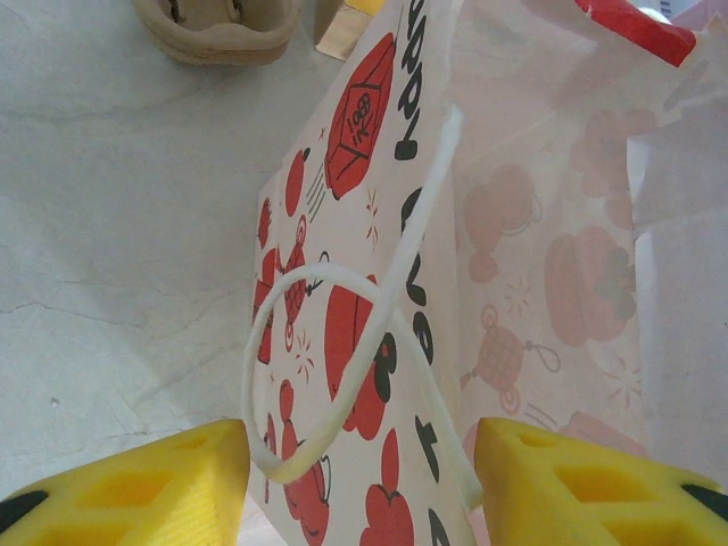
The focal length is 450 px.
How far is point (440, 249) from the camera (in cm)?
9.7
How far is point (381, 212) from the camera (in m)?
0.13
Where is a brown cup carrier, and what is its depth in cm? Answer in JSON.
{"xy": [266, 22], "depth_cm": 31.1}
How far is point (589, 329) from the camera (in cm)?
20.0
